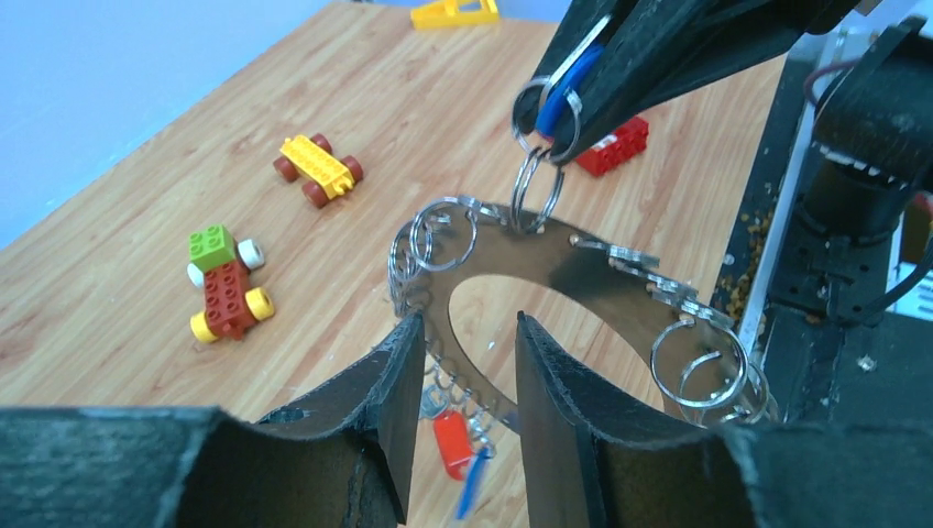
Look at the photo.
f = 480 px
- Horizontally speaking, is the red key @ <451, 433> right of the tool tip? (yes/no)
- No.
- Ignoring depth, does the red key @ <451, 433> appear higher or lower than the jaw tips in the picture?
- Lower.
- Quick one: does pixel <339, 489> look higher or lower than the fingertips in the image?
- Lower.
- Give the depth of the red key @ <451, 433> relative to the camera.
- 12.7 inches.
